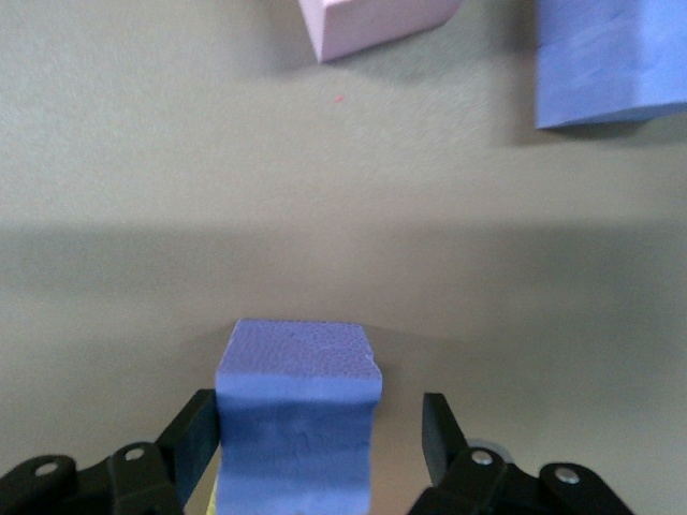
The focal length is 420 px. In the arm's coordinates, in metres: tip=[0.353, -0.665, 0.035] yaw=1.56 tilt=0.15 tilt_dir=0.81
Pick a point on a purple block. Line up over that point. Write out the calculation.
Purple block: pixel (298, 383)
Where the gripper would land: (320, 419)
Gap right in the image ≈ -0.007 m
Gap up in the image ≈ 0.024 m
Image right, in the arm's axes = (cos(yaw), sin(yaw)) = (cos(1.56), sin(1.56)) = (0.011, 1.000)
Image up, in the arm's axes = (-sin(yaw), cos(yaw)) = (-1.000, 0.011)
Move = gap right × image right + gap up × image up = -0.007 × (0.011, 1.000) + 0.024 × (-1.000, 0.011) = (-0.024, -0.007) m
Target = tip + move = (0.353, -0.665) + (-0.024, -0.007) = (0.329, -0.672) m
Distance to move = √((-0.024)² + (-0.007)²) = 0.025 m
Lined up already (within 0.02 m)? 0.025 ≥ 0.02, so no
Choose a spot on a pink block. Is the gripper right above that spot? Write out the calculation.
Pink block: pixel (345, 27)
Where the gripper would land: (320, 419)
Gap right in the image ≈ 0.012 m
Gap up in the image ≈ 0.143 m
Image right, in the arm's axes = (cos(yaw), sin(yaw)) = (cos(1.56), sin(1.56)) = (0.011, 1.000)
Image up, in the arm's axes = (-sin(yaw), cos(yaw)) = (-1.000, 0.011)
Move = gap right × image right + gap up × image up = 0.012 × (0.011, 1.000) + 0.143 × (-1.000, 0.011) = (-0.143, 0.014) m
Target = tip + move = (0.353, -0.665) + (-0.143, 0.014) = (0.210, -0.651) m
Distance to move = √((-0.143)² + 0.014²) = 0.144 m
Lined up (within 0.02 m)? 0.144 ≥ 0.02, so no
